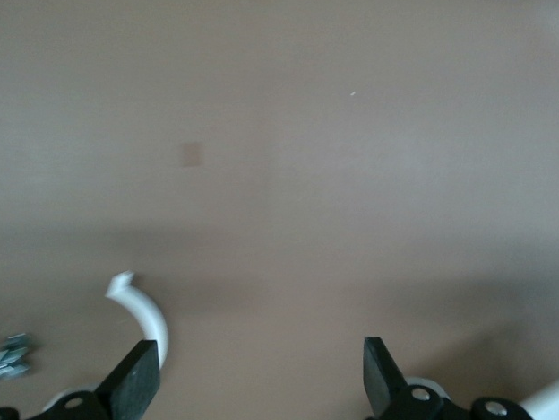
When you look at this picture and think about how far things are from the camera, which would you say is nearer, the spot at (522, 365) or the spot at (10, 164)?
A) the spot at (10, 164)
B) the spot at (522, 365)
A) the spot at (10, 164)

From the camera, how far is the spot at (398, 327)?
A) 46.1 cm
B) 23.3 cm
A) 46.1 cm

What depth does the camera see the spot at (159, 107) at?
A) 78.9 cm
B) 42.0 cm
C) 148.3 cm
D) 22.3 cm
B) 42.0 cm

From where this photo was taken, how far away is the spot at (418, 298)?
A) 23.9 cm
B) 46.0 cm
B) 46.0 cm

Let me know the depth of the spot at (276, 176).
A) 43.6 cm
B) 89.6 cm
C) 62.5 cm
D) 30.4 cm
A) 43.6 cm

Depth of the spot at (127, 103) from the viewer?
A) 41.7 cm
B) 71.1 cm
A) 41.7 cm

